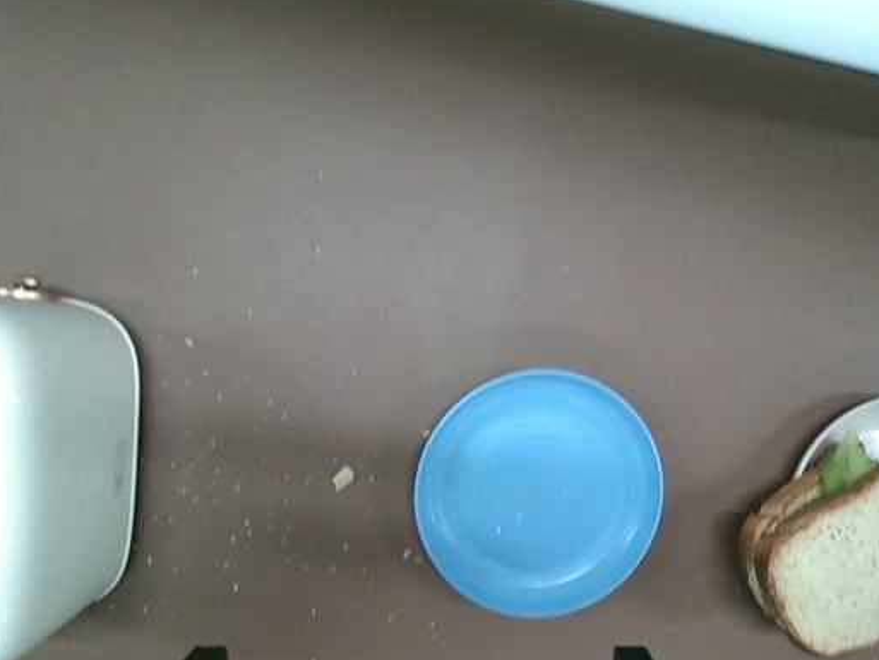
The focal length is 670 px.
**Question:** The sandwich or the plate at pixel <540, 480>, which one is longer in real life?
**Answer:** The plate.

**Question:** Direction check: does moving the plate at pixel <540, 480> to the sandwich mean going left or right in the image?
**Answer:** Right.

